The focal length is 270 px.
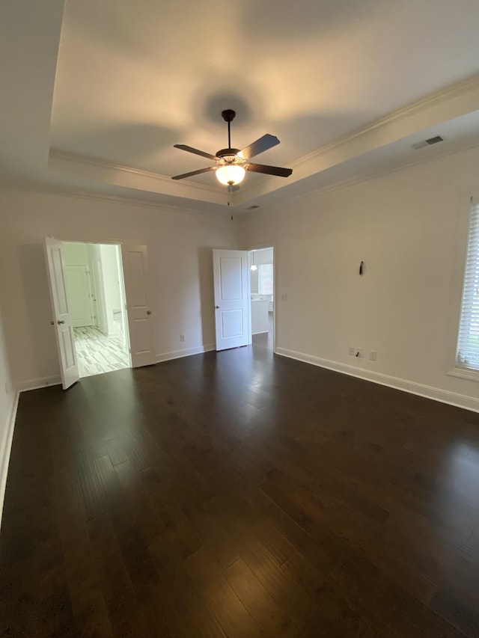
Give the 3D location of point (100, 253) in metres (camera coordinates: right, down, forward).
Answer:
(-3.71, -1.74, 7.16)

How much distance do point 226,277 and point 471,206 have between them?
3903 mm

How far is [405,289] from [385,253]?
21.4 inches

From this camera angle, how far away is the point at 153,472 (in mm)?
2158

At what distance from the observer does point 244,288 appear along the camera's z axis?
5914mm

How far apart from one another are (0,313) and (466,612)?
5056mm

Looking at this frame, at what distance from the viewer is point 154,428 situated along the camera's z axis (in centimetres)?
280

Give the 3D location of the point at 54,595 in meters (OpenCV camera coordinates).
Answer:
(-0.91, 1.36, 1.31)

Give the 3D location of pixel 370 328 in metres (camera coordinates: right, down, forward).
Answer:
(1.88, 0.14, 3.85)

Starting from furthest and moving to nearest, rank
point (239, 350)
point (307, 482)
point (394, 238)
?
point (239, 350), point (394, 238), point (307, 482)

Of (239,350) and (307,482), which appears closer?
(307,482)

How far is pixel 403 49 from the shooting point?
1.91 meters

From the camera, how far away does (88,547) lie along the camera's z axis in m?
1.56

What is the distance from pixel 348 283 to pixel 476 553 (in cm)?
318

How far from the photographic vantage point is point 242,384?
3.88m

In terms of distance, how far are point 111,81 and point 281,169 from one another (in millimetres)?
1559

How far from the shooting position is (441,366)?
3215mm

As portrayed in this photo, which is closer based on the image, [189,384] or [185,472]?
[185,472]

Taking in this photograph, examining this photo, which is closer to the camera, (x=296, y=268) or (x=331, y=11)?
(x=331, y=11)

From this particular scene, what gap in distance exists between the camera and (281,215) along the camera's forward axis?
16.3ft

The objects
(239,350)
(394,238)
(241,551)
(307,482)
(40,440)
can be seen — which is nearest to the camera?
(241,551)

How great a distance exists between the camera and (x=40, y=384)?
3990 mm

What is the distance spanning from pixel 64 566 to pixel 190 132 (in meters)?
3.69
